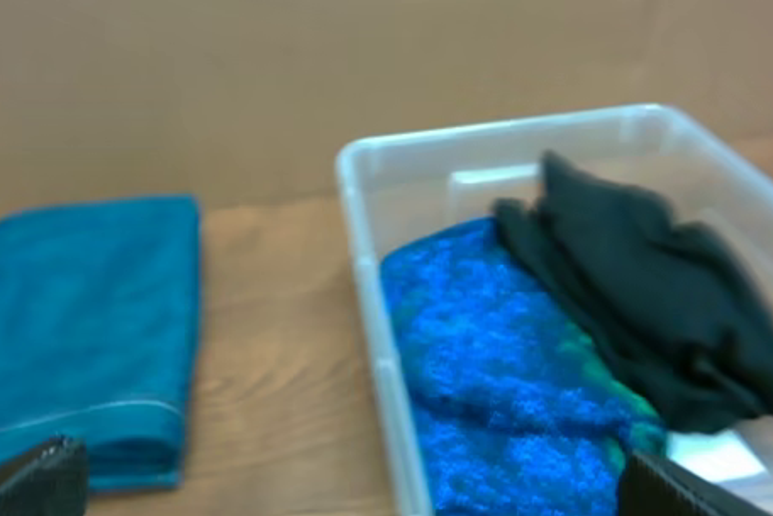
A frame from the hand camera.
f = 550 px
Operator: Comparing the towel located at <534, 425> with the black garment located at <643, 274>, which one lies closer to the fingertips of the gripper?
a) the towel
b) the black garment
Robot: a) the towel
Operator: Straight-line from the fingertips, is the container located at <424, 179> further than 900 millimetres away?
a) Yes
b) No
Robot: b) No
